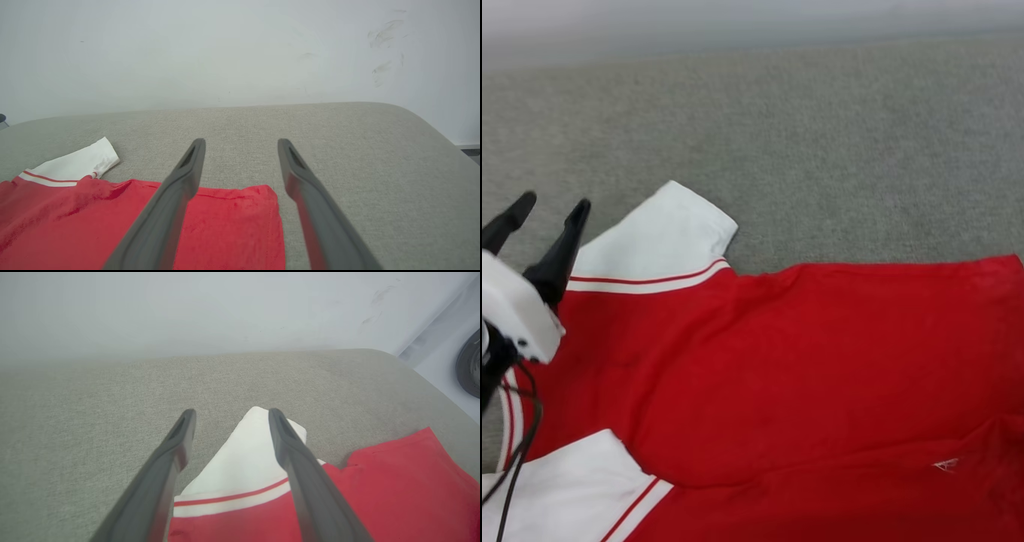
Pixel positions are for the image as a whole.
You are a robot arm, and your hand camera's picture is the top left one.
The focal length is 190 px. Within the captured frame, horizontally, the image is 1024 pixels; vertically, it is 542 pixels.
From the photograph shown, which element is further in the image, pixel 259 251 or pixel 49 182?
pixel 49 182

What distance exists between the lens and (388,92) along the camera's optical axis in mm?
541

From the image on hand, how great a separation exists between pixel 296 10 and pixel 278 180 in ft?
1.421

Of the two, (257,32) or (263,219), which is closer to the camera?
(263,219)

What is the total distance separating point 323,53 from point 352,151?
13.30 inches

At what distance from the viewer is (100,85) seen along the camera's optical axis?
60.3cm

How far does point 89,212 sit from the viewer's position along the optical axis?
0.226 m

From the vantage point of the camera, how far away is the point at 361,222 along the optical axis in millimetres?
194

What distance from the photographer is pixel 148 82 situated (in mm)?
584

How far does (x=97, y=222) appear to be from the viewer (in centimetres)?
21.3

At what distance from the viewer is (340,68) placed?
1.687ft

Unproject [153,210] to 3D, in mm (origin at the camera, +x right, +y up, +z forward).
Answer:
(-31, -28, 64)

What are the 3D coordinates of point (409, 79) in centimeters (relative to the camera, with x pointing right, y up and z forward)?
(49.4, 15.5, 51.1)

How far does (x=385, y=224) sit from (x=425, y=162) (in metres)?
0.138

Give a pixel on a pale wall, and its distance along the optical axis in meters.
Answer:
[225, 48], 0.510 meters

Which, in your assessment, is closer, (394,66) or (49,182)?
(49,182)

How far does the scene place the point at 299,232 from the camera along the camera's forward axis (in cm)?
19.1
